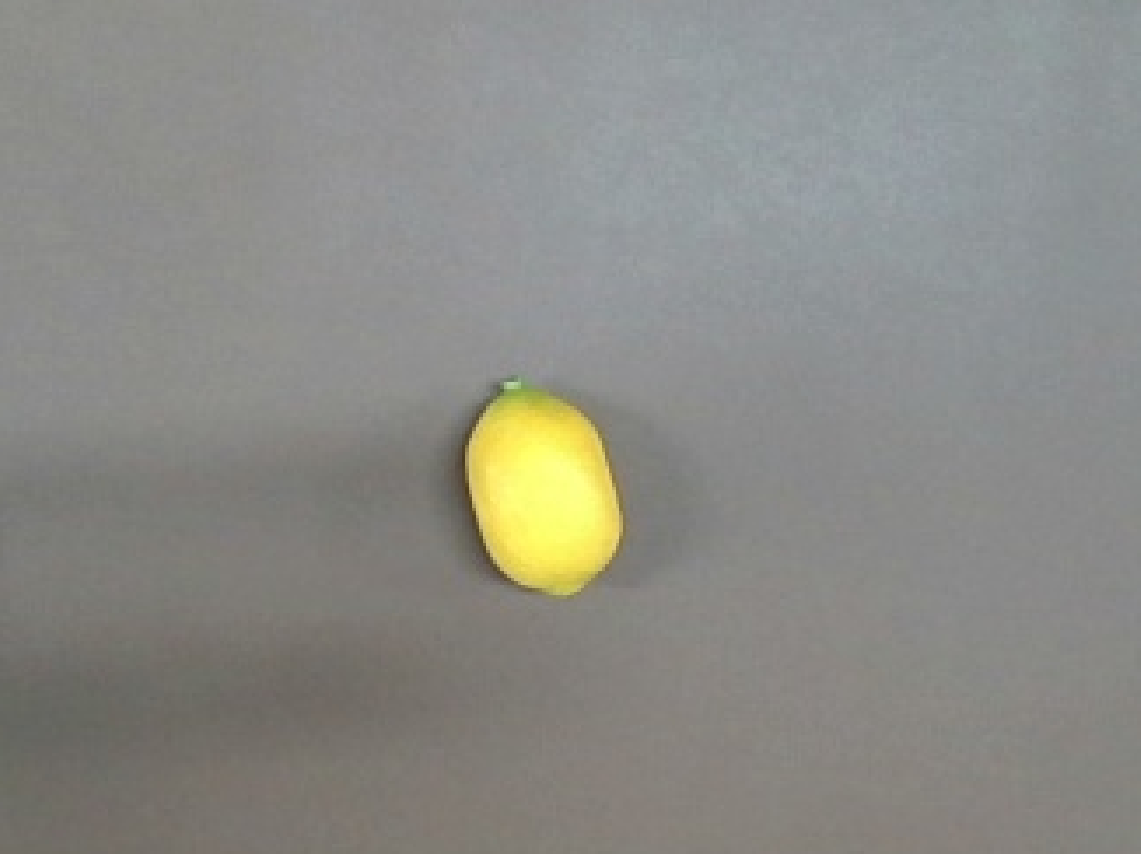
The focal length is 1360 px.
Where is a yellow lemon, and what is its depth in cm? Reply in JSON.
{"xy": [544, 491], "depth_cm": 54.5}
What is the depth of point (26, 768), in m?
0.634
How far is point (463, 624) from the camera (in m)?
0.617
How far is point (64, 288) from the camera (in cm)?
59.5
